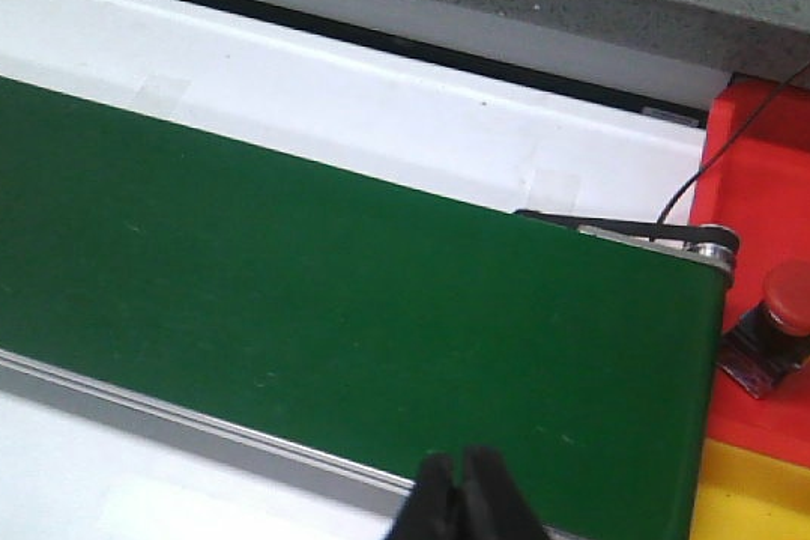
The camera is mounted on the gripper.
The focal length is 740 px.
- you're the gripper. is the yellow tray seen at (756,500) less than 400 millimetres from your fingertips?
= yes
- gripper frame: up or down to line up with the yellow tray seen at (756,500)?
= down
